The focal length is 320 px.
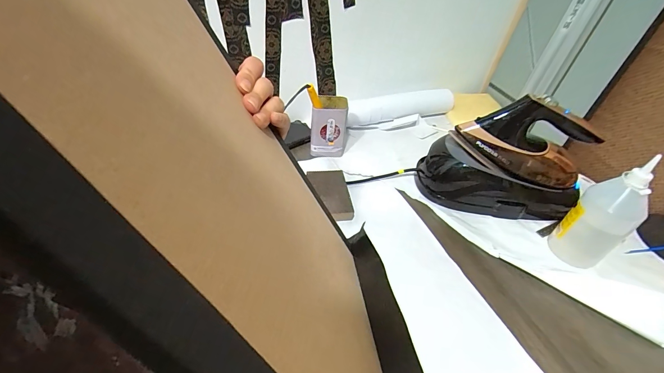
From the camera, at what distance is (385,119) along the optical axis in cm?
82.1

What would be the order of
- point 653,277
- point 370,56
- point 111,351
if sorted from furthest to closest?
point 370,56 > point 653,277 > point 111,351

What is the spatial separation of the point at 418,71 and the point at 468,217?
1.598 feet

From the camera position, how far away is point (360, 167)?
0.675 metres

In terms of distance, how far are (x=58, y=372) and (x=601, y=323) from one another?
1.984 ft

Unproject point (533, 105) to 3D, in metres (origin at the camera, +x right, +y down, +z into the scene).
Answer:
(0.331, -0.133, 0.523)

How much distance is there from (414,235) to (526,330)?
7.88 inches

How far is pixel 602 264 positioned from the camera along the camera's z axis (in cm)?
53.7

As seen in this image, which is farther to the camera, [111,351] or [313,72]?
[313,72]

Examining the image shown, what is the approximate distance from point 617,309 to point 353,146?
0.531 metres

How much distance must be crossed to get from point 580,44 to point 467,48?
22.9 centimetres

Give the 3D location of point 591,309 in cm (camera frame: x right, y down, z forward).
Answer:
(37.4, 17.7, 46.0)

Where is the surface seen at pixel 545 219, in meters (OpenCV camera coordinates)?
(0.400, 0.062, 0.598)

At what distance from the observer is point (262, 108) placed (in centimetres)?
28.6

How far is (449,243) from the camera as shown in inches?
21.13

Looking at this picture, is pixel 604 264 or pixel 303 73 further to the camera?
pixel 303 73

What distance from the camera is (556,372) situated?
39.6 cm

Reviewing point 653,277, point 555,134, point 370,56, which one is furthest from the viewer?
point 370,56

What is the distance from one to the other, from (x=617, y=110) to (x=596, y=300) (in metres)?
0.444

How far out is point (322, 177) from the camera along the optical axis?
586 millimetres

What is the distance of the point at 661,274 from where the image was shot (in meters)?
0.521

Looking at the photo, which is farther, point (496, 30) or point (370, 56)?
point (370, 56)

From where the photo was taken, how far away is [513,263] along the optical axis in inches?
20.12
